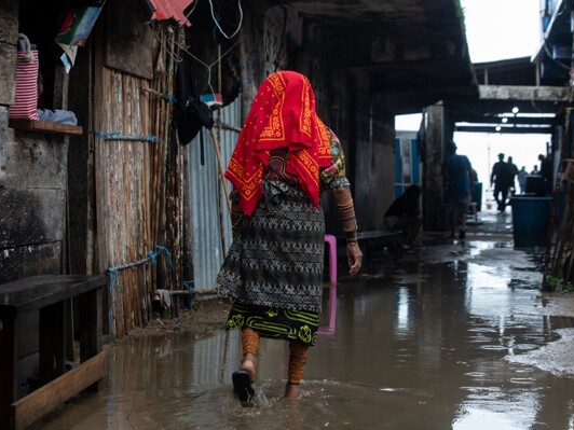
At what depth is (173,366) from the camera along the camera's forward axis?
17.9ft

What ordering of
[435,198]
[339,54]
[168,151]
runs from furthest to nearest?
[435,198] → [339,54] → [168,151]

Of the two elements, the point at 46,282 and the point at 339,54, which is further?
the point at 339,54

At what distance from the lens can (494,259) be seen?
13529 mm

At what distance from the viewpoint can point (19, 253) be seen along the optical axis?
4541 mm

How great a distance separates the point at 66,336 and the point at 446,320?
3867 millimetres

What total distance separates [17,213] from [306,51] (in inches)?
296

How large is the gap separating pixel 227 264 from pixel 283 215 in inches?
16.9

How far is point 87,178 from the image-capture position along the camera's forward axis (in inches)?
235

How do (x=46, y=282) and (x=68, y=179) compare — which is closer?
(x=46, y=282)

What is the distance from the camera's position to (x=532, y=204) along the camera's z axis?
15.0 meters

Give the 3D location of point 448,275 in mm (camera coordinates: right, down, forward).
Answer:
(2233, 836, 11281)

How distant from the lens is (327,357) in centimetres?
589

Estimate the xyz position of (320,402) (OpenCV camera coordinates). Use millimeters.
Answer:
(189, 1043, 4537)

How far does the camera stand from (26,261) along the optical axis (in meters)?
4.60

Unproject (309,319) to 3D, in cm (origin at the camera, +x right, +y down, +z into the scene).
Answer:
(12, 57, 447)

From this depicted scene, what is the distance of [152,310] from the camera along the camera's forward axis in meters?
6.95

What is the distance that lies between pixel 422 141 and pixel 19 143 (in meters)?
18.9

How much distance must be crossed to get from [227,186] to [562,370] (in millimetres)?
4047

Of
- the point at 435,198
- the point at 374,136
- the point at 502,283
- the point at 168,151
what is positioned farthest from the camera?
the point at 435,198

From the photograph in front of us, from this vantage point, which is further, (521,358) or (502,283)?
(502,283)

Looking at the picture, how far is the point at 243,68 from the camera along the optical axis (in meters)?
8.58

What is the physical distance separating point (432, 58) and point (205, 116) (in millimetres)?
7106
